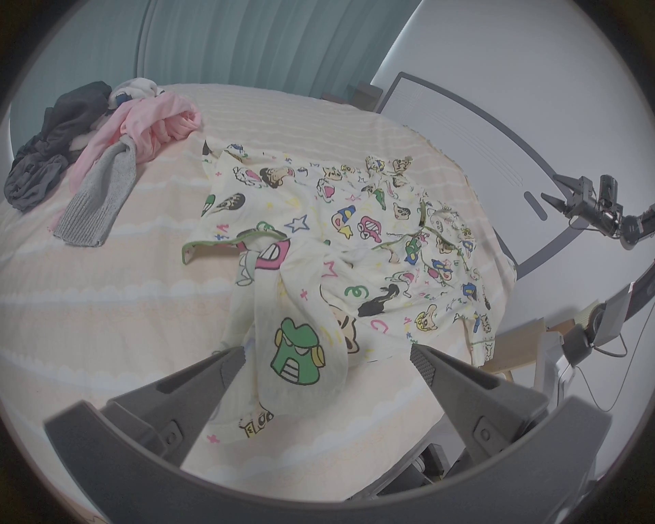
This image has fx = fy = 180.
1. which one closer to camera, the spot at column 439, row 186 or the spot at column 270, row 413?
The spot at column 270, row 413.
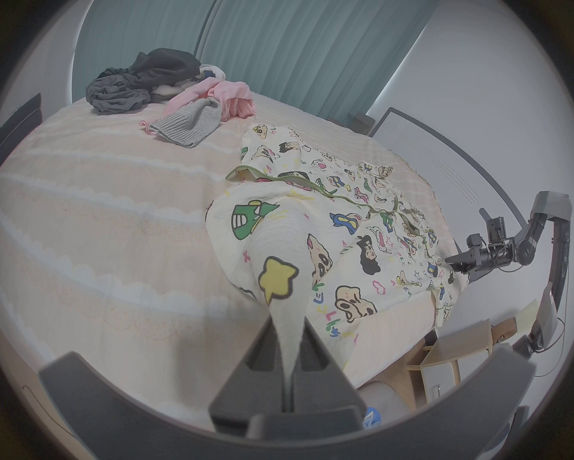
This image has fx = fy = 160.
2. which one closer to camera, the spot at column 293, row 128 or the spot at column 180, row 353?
The spot at column 180, row 353.
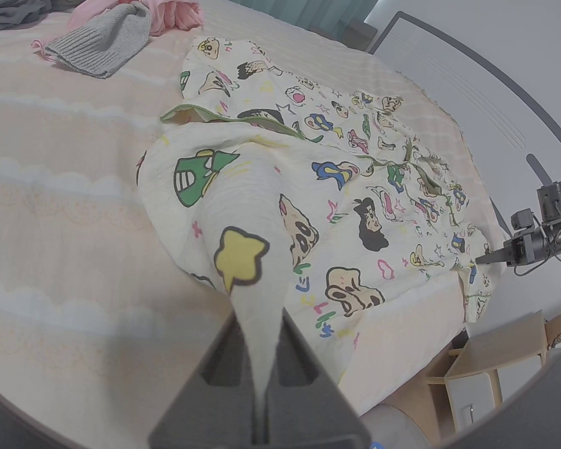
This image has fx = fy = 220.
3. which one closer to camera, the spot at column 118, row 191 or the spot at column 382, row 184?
The spot at column 118, row 191.
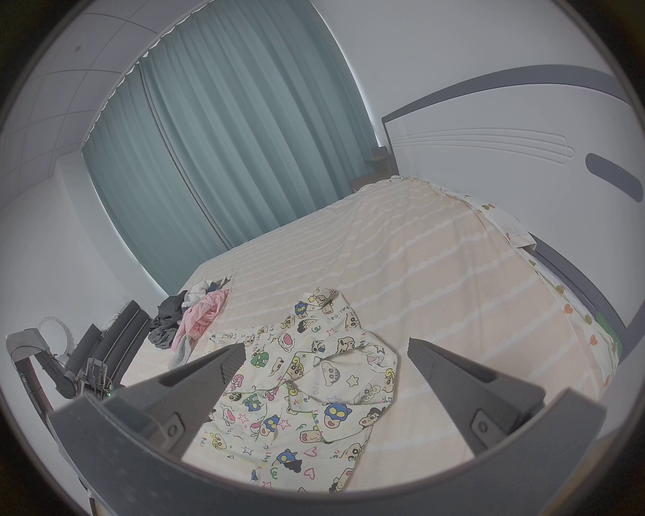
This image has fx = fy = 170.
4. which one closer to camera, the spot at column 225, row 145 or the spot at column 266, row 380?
The spot at column 266, row 380.
